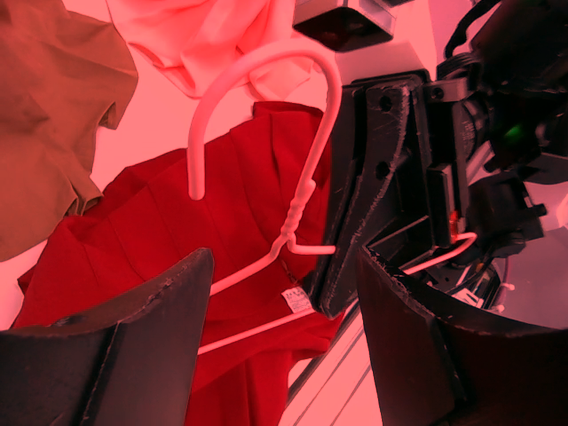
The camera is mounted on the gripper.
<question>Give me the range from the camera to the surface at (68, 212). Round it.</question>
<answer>35 cm</answer>
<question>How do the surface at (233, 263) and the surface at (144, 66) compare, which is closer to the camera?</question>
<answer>the surface at (233, 263)</answer>
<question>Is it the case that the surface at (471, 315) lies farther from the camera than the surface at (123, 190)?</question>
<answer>nope</answer>
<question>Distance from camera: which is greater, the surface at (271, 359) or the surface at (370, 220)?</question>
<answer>the surface at (271, 359)</answer>
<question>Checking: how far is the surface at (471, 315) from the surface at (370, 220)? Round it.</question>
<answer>11 cm</answer>
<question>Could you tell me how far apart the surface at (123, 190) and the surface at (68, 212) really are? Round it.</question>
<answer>6 cm</answer>
